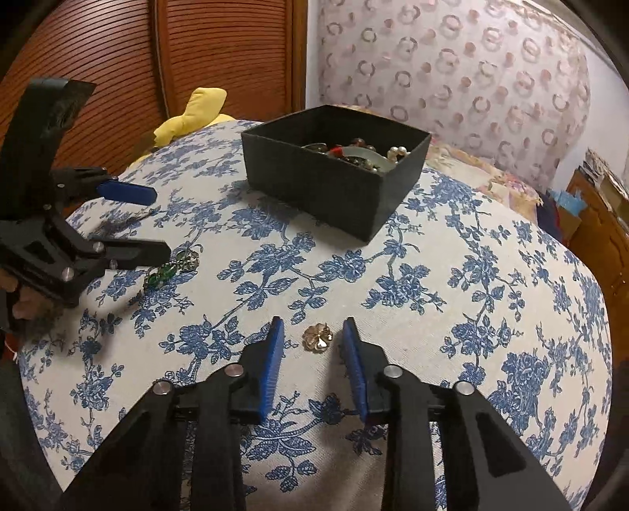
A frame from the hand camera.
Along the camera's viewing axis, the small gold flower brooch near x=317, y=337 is 128 millimetres out.
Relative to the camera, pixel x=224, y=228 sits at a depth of 184 millimetres.
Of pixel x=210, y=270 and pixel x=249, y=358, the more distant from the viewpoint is pixel x=210, y=270.
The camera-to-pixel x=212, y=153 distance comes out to 282 millimetres.
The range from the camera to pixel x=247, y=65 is 780 millimetres.
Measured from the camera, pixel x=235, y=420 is 61 millimetres away.
